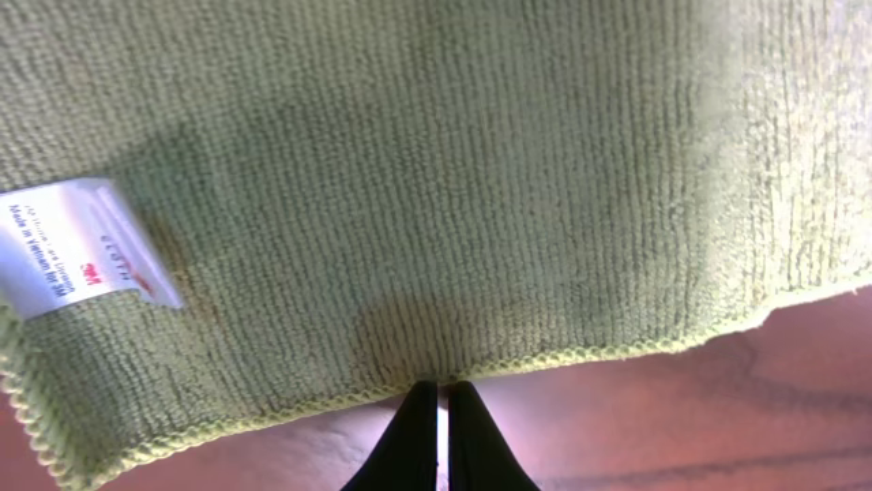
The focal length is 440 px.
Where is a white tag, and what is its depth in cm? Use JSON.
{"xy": [76, 250], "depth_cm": 8.0}
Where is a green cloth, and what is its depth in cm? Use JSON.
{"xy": [470, 188], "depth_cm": 8.6}
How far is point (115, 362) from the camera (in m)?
0.087
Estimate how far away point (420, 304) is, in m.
0.090
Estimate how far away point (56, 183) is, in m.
0.077
